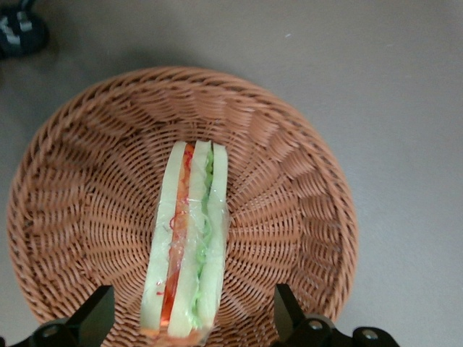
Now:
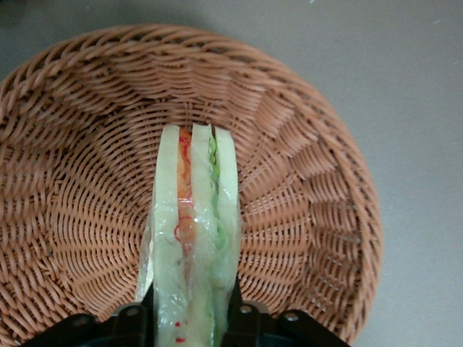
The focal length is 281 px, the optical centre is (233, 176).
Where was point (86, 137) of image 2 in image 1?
[111, 156]
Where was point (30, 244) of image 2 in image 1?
[69, 248]
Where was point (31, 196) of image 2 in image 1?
[68, 208]
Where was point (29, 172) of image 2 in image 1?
[67, 188]
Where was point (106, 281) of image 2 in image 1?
[133, 276]
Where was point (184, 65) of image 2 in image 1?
[190, 95]
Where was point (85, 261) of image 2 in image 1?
[114, 260]
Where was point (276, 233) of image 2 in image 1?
[273, 225]
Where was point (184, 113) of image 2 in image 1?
[191, 131]
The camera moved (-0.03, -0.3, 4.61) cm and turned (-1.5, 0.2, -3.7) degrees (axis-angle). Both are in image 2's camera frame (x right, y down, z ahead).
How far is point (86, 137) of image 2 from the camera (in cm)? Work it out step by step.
Same point in image 1: (111, 156)
Lens distortion: small
Corrected for the turn = (111, 156) rotated by (1.5, -0.2, 3.7) degrees = (111, 141)
Parallax in x = 111 - 86 = 25 px
Pixels from centre = 111 - 233 = -122 px
Depth = (focal length · move right - pixels from centre · move ahead) / parallax = (281 · (-0.03) - (-122) · 4.61) / 25 = (-8.43 - (-562.42)) / 25 = 553.99 / 25 = 22.2 cm
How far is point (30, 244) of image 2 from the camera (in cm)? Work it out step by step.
Same point in image 1: (69, 248)
Lens distortion: small
Corrected for the turn = (69, 248) rotated by (1.5, -0.2, 3.7) degrees = (65, 230)
Parallax in x = 65 - 30 = 35 px
Pixels from centre = 65 - 233 = -168 px
Depth = (focal length · move right - pixels from centre · move ahead) / parallax = (281 · (-0.03) - (-168) · 4.61) / 35 = (-8.43 - (-774.48)) / 35 = 766.05 / 35 = 21.9 cm
